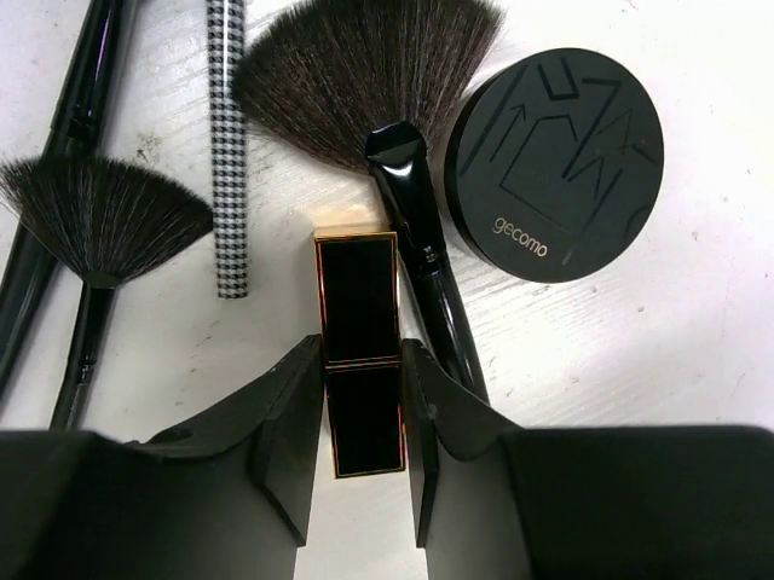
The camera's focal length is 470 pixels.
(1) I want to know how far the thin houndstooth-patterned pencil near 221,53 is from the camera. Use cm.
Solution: 12.6
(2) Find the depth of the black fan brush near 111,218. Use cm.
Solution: 12.6
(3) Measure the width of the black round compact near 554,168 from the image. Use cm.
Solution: 6.2
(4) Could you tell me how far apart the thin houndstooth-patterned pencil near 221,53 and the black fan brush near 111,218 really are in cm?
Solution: 5.3
